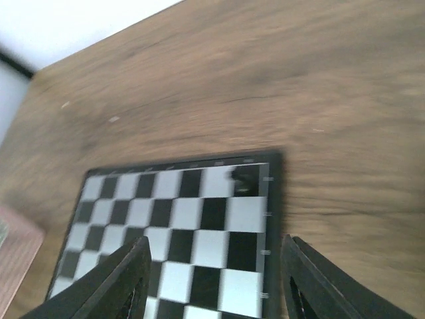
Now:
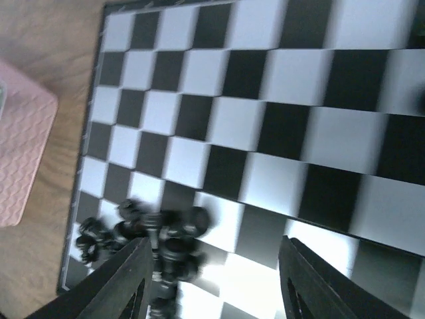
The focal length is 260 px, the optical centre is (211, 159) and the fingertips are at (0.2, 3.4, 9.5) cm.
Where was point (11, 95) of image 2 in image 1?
[12, 231]
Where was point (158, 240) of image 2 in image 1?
out of view
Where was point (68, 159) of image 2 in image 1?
[43, 282]
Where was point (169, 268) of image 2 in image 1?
out of view
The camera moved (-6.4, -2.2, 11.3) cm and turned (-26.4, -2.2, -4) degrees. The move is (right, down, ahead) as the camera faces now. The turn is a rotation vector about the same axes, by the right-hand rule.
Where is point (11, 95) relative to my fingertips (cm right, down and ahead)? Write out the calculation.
Match in image 1: (12, 231)
Lens distortion: small
With the camera's turn undone = (12, 231) rotated by (26.4, 2.2, 4) degrees = (28, 95)
Disparity in x = 28 − 11 = 17 px
Pixels from centre = 28 − 211 = -183 px
Depth = (focal length × move right − pixels from centre × move ahead) / disparity = (260 × (-6.4) − (-183) × 11.3) / 17 = (-1664 − (-2067.9)) / 17 = 403.9 / 17 = 23.8 cm
Right of the camera ≈ -18.6 cm
Down from the camera ≈ -5.9 cm
From the fingertips = (right, down, depth) − fingertips = (-18.6, -5.9, 23.8) − (0.2, 3.4, 9.5) = (-18.8, -9.3, 14.3) cm
Would closing now pinch that exact spot? no
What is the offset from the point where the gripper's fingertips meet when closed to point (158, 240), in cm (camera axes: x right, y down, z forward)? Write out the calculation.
Match in image 1: out of view, so can't triangulate
Depth ≈ 17.7 cm
Right of the camera = (x − centre x) × depth / focal length = (158 − 211) × 17.7 / 260 = -3.6 cm
Down from the camera = (y − centre y) × depth / focal length = (240 − 159) × 17.7 / 260 = 5.5 cm
From the fingertips = (right, down, depth) − fingertips = (-3.6, 5.5, 17.7) − (0.2, 3.4, 9.5) = (-3.8, 2.1, 8.2) cm
Would closing now pinch that exact spot? no
